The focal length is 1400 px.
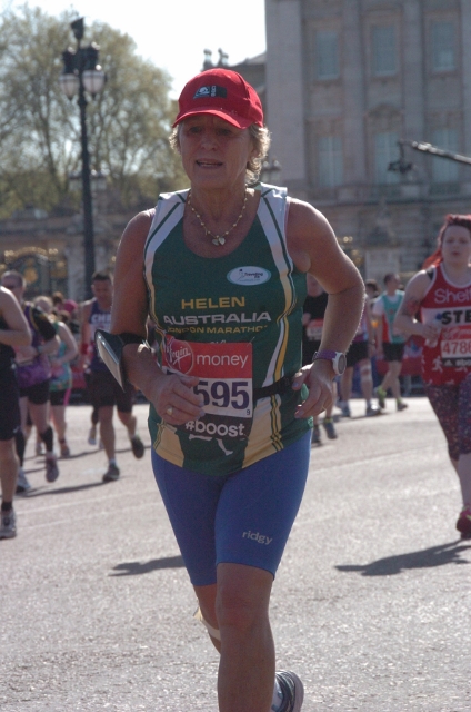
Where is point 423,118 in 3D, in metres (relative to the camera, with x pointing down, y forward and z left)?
(-10.43, 61.34, -8.28)

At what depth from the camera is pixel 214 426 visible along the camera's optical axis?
12.6 ft

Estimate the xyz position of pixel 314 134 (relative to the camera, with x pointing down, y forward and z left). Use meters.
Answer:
(-9.86, 62.06, -3.53)

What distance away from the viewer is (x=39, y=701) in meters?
4.80

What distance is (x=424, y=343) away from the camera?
8398 millimetres

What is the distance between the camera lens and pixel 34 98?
64.7 metres

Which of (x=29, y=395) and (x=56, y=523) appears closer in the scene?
(x=56, y=523)

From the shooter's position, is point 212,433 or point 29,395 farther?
point 29,395

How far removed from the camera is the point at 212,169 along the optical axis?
3.85 m

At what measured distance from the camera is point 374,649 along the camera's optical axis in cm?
539

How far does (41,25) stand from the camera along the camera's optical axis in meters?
64.9

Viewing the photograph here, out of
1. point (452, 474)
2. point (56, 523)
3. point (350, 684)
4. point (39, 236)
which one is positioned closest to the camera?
point (350, 684)

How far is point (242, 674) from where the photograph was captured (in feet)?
11.7

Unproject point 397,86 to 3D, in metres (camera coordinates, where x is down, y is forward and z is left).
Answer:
(-11.89, 61.59, -7.14)

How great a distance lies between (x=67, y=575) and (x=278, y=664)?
8.38 ft

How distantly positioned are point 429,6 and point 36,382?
169ft

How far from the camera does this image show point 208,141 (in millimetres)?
3807

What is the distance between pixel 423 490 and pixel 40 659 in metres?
5.73

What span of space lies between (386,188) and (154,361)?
56.0 meters

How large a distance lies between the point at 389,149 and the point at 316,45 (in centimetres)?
569

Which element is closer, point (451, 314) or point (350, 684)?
point (350, 684)

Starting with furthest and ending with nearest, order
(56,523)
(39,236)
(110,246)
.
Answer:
(39,236) → (110,246) → (56,523)

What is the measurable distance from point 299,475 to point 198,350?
0.45m
